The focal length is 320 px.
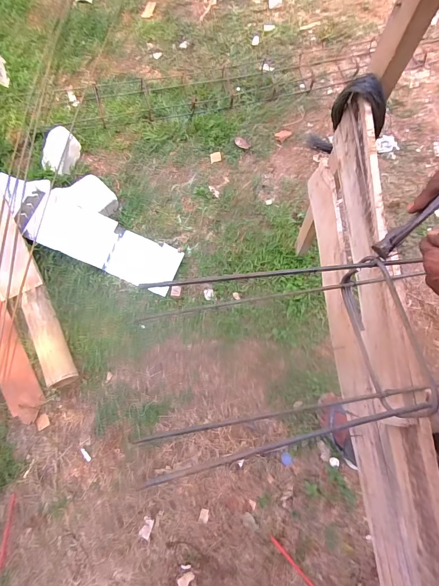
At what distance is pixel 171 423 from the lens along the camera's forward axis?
3.574 ft

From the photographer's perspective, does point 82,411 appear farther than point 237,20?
No

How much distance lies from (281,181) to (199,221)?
0.419 m

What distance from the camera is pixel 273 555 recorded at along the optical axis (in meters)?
1.002

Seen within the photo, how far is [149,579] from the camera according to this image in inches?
38.20

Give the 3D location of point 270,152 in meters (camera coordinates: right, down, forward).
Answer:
(0.239, -0.656, 1.512)

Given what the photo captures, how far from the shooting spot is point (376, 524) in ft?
2.465

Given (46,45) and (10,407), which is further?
(46,45)

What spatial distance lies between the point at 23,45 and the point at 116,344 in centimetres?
171.3

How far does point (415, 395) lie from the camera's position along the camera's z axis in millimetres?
436

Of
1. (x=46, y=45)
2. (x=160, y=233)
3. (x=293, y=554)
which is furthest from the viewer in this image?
(x=46, y=45)

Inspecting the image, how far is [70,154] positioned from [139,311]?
2.550 ft

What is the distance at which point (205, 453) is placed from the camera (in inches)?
42.31

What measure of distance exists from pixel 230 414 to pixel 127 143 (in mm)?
1264

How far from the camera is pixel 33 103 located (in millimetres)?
1552

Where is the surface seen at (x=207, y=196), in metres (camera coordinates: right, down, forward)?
(-0.054, -0.425, 1.428)

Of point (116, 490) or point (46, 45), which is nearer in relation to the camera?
point (116, 490)

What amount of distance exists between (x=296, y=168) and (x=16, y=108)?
1.347 metres

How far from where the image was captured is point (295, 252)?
1315mm

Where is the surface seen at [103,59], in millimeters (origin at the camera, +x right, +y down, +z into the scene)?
(-601, -1205, 1672)

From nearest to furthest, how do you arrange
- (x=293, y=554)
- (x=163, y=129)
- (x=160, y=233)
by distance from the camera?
1. (x=293, y=554)
2. (x=160, y=233)
3. (x=163, y=129)

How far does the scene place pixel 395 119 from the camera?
62.71 inches

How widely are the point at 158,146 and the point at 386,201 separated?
3.511ft
